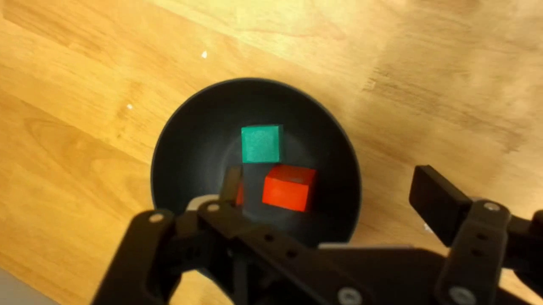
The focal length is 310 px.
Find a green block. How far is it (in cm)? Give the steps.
Location: (261, 145)
Opposite edges: (241, 144), (280, 144)
Span in the image = 280 - 241 = 39 px
True span ≈ 3.5 cm
Distance from the camera = focal length × true span / span in the image = 310 × 3.5 / 39 = 27.8 cm
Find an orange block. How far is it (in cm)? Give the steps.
Location: (286, 193)
Opposite edges: (264, 183), (311, 191)
Span in the image = √((311 - 264)² + (191 - 183)²) = 48 px
True span ≈ 3.9 cm
Distance from the camera = focal length × true span / span in the image = 310 × 3.9 / 48 = 25.2 cm
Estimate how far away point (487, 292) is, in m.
0.070
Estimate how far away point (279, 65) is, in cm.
29.2
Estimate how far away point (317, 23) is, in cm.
28.0
